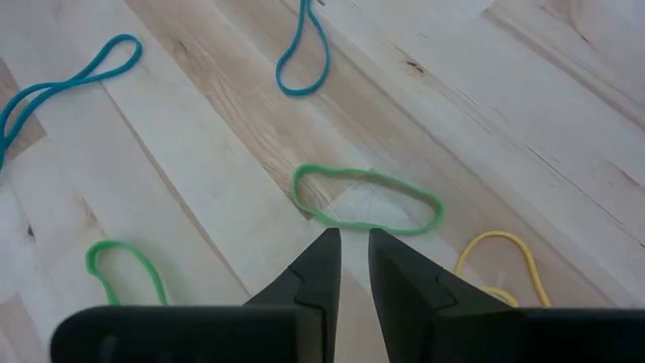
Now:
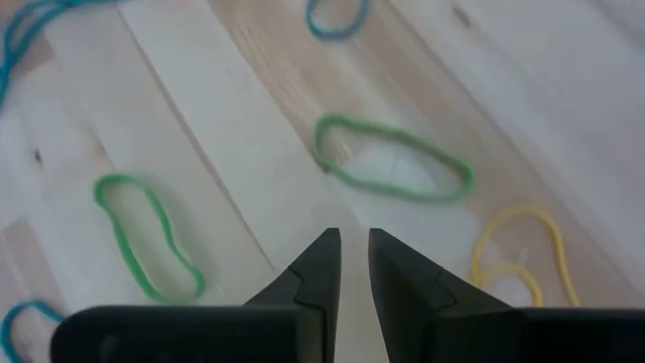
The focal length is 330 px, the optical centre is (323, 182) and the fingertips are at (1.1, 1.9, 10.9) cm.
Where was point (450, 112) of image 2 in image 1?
[414, 150]
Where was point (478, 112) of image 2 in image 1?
[439, 148]
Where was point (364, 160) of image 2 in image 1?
[341, 203]
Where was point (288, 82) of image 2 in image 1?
[266, 139]
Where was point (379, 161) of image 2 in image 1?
[355, 203]
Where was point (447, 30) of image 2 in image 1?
[402, 79]
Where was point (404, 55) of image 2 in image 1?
[367, 104]
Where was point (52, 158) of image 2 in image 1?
[45, 232]
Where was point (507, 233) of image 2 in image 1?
[481, 256]
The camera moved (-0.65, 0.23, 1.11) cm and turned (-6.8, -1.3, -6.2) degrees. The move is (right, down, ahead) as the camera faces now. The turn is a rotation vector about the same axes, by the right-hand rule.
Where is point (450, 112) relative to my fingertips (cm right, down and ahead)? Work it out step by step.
In image 1: (414, 150)
Lens distortion: small
With the camera's turn undone = (414, 150) rotated by (6.8, 1.3, 6.2) degrees = (429, 120)
Parallax in x = 429 - 450 = -21 px
Pixels from centre = 429 - 323 = 106 px
Depth = (focal length · move right - pixels from centre · move ahead) / parallax = (330 · (-0.65) - 106 · 1.11) / (-21) = (-214.5 - 117.66) / (-21) = -332.16 / (-21) = 15.8 cm
Right of the camera = (x - centre x) · depth / focal length = (450 - 323) · 15.8 / 330 = 6.1 cm
Down from the camera = (y - centre y) · depth / focal length = (112 - 182) · 15.8 / 330 = -3.4 cm
Offset = (right, down, depth) - fingertips = (6.1, -3.4, 15.8) - (1.1, 1.9, 10.9) = (5.0, -5.3, 4.9) cm
Between the fingers? no
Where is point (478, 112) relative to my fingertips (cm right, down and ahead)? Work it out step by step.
In image 1: (439, 148)
Lens distortion: small
With the camera's turn undone = (439, 148) rotated by (6.8, 1.3, 6.2) degrees = (455, 121)
Parallax in x = 455 - 478 = -23 px
Pixels from centre = 455 - 323 = 132 px
Depth = (focal length · move right - pixels from centre · move ahead) / parallax = (330 · (-0.65) - 132 · 1.11) / (-23) = (-214.5 - 146.52) / (-23) = -361.02 / (-23) = 15.7 cm
Right of the camera = (x - centre x) · depth / focal length = (478 - 323) · 15.7 / 330 = 7.4 cm
Down from the camera = (y - centre y) · depth / focal length = (112 - 182) · 15.7 / 330 = -3.3 cm
Offset = (right, down, depth) - fingertips = (7.4, -3.3, 15.7) - (1.1, 1.9, 10.9) = (6.3, -5.2, 4.8) cm
Between the fingers? no
